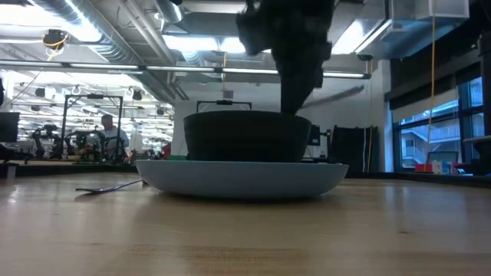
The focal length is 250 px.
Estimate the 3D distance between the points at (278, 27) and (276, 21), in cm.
0.8
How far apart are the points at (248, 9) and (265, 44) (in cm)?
5.6
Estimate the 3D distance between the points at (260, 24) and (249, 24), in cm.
1.3
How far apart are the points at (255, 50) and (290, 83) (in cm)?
9.1
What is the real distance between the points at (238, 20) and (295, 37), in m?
0.08
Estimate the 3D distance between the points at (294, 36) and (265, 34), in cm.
5.3
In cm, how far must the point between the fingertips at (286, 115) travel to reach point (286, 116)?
0.2
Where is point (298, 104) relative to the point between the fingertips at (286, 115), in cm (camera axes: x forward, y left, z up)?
0.1, -1.5, 1.3
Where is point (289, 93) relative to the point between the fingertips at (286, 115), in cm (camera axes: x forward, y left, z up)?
-0.9, -0.2, 2.4
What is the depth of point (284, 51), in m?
0.28
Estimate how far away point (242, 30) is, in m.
0.31
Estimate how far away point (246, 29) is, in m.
0.30
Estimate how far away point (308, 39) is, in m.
0.27
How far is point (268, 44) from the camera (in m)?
0.33
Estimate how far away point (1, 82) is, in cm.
40.2
